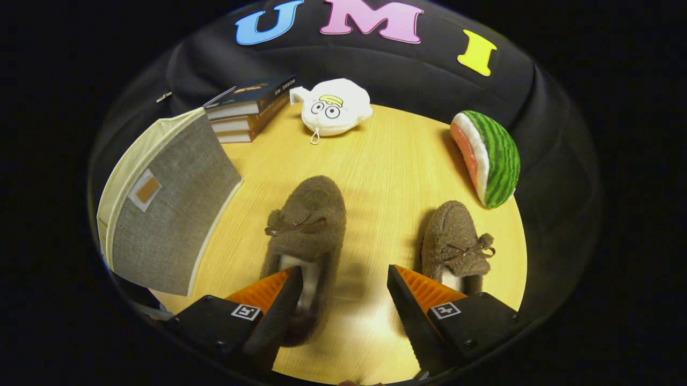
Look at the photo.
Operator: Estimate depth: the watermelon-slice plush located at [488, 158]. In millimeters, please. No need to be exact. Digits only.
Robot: 248
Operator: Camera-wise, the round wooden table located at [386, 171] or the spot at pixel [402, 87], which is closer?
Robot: round wooden table located at [386, 171]
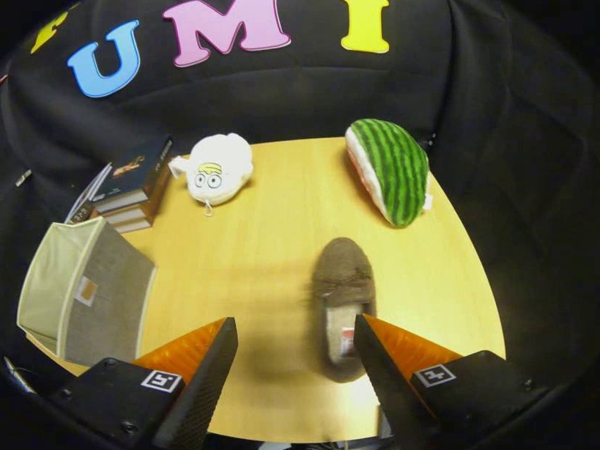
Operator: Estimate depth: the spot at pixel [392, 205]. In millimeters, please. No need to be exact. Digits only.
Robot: 406
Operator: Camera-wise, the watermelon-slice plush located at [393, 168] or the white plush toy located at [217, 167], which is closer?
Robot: watermelon-slice plush
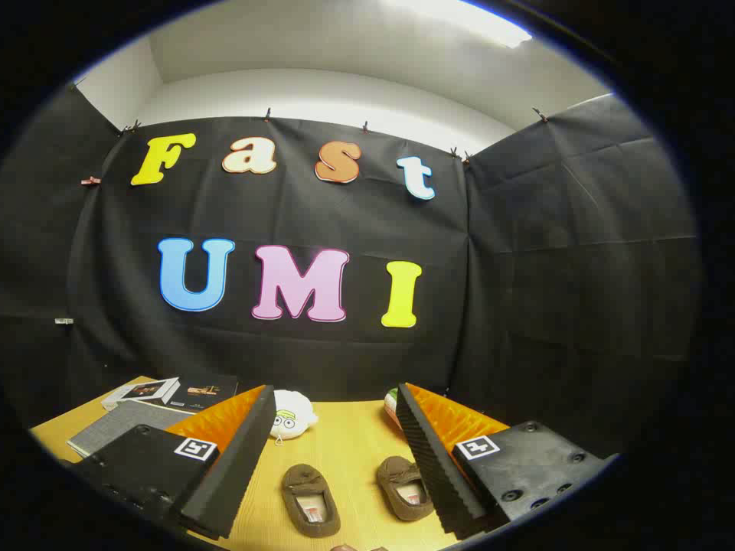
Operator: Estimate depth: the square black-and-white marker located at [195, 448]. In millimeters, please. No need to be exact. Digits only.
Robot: 51
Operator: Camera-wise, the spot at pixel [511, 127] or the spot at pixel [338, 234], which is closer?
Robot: spot at pixel [338, 234]
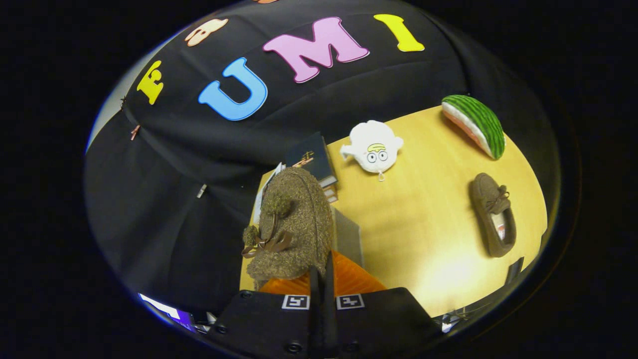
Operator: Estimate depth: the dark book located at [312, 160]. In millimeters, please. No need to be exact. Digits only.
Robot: 518
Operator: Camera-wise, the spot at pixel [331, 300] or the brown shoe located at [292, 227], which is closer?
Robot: spot at pixel [331, 300]
